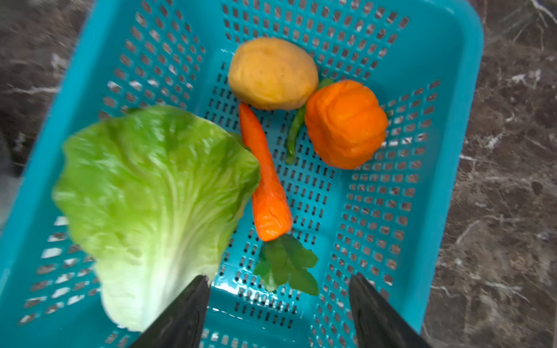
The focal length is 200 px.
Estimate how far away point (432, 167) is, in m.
0.137
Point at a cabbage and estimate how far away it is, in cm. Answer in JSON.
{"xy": [159, 179], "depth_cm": 12.4}
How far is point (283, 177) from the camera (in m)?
0.231
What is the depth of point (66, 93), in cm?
12.5
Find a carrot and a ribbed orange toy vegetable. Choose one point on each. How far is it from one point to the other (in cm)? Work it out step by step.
Carrot: pixel (271, 210), depth: about 19.6 cm
Ribbed orange toy vegetable: pixel (345, 114), depth: about 16.6 cm
Offset in the image plane: about 10.4 cm
Depth offset = 19.6 - 16.6 = 3.0 cm
Total distance = sqrt(offset in the image plane^2 + depth offset^2) = sqrt(10.4^2 + 3.0^2) = 10.8 cm
